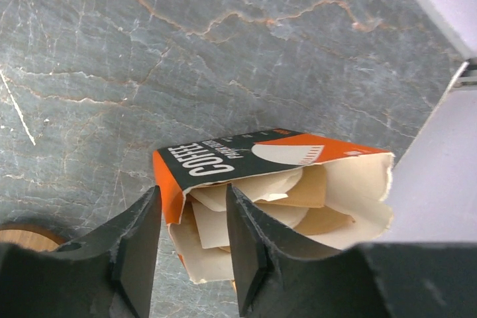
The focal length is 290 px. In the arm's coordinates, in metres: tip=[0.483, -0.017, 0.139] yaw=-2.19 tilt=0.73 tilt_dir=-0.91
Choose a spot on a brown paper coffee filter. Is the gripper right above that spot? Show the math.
Brown paper coffee filter: pixel (323, 220)
Going straight down, the gripper lands at: (188, 186)
Gap right in the image ≈ 0.092 m
Gap up in the image ≈ -0.031 m
Image right, in the arm's axes = (cos(yaw), sin(yaw)) = (cos(-2.19), sin(-2.19)) = (-0.580, -0.814)
Image up, in the arm's axes = (-sin(yaw), cos(yaw)) = (0.814, -0.580)
Move = gap right × image right + gap up × image up = 0.092 × (-0.580, -0.814) + (-0.031) × (0.814, -0.580) = (-0.079, -0.057) m
Target = tip + move = (0.483, -0.017) + (-0.079, -0.057) = (0.404, -0.074) m
Distance to move = √((-0.079)² + (-0.057)²) = 0.097 m
Lined up (within 0.02 m)? 0.097 ≥ 0.02, so no
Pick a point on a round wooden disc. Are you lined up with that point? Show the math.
Round wooden disc: pixel (33, 238)
Going straight down, the gripper lands at: (188, 186)
Gap right in the image ≈ -0.111 m
Gap up in the image ≈ -0.065 m
Image right, in the arm's axes = (cos(yaw), sin(yaw)) = (cos(-2.19), sin(-2.19)) = (-0.580, -0.814)
Image up, in the arm's axes = (-sin(yaw), cos(yaw)) = (0.814, -0.580)
Move = gap right × image right + gap up × image up = -0.111 × (-0.580, -0.814) + (-0.065) × (0.814, -0.580) = (0.011, 0.128) m
Target = tip + move = (0.483, -0.017) + (0.011, 0.128) = (0.494, 0.111) m
Distance to move = √(0.011² + 0.128²) = 0.128 m
Lined up (within 0.02 m)? 0.128 ≥ 0.02, so no
